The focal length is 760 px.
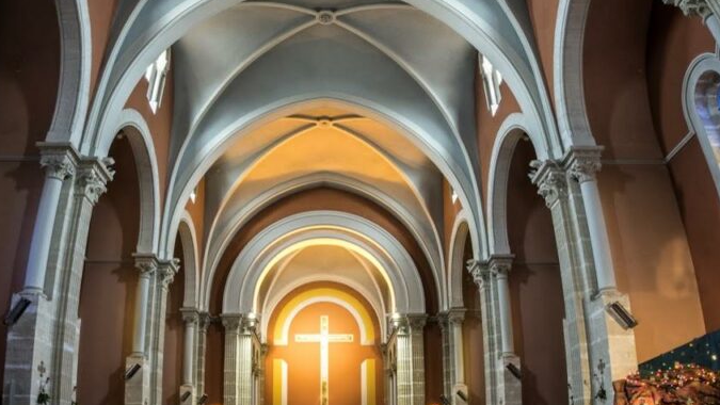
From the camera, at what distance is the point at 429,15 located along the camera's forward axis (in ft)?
59.1

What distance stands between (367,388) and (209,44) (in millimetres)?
25572

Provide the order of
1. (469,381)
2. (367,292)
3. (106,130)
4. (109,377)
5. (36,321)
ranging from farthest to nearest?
(367,292)
(469,381)
(109,377)
(106,130)
(36,321)

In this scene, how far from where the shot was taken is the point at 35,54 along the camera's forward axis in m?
12.8

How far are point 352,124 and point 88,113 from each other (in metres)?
11.3

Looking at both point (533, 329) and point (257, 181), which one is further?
point (257, 181)

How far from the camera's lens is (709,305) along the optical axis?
12688 millimetres

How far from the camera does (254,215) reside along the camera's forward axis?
2743 cm

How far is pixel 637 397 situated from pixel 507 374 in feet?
20.3

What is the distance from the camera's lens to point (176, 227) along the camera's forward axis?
64.6 ft

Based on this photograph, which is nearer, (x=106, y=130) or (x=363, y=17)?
(x=106, y=130)

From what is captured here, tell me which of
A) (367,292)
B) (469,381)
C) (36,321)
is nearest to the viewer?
(36,321)

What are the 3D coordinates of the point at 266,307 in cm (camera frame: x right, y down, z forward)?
(-456, 509, 3678)

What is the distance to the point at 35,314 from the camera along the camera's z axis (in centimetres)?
1125

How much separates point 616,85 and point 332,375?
2969 centimetres

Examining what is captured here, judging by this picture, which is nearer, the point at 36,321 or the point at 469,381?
the point at 36,321

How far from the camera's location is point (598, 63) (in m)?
13.5

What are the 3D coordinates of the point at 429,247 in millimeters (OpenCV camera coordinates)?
(2339, 1537, 25957)

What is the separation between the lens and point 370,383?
131 ft

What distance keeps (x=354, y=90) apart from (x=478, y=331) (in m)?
8.88

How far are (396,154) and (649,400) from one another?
14349 millimetres

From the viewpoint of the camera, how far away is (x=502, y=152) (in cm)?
1735

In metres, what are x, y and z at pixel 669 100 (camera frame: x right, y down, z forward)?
(5.35, -1.77, 13.42)
